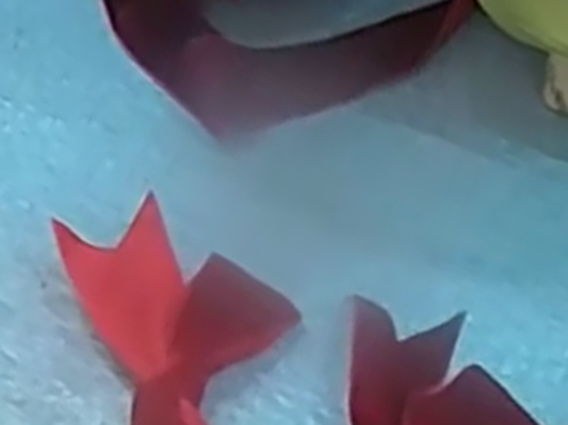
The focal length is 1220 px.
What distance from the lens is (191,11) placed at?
534 mm

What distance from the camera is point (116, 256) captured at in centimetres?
43.5

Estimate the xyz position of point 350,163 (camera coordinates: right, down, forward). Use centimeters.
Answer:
(2.6, -1.9, 48.1)

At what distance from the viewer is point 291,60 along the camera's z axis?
521mm

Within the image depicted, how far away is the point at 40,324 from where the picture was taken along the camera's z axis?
430 millimetres

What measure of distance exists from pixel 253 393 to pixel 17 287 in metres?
0.098

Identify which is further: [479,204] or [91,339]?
[479,204]

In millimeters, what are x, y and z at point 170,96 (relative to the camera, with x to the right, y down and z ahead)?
(-47, -48, 507)

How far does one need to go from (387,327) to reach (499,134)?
111 mm

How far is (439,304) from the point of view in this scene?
1.420 feet

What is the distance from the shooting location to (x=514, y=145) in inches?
19.18

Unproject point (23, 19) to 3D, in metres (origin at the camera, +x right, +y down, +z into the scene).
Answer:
(-0.115, -0.085, 0.540)

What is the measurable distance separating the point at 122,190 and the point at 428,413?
15.6 cm

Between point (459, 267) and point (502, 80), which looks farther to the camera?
point (502, 80)

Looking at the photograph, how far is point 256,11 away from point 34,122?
0.109 metres

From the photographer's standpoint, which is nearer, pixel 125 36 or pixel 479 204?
pixel 479 204

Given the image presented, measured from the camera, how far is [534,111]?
497 mm

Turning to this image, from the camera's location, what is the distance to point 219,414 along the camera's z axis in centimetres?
40.4

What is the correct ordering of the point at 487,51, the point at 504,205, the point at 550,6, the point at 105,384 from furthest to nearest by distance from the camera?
the point at 487,51 → the point at 504,205 → the point at 105,384 → the point at 550,6

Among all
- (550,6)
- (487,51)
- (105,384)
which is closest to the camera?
(550,6)

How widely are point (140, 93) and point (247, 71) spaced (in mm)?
46

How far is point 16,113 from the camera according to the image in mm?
500

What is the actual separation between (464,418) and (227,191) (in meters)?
0.135
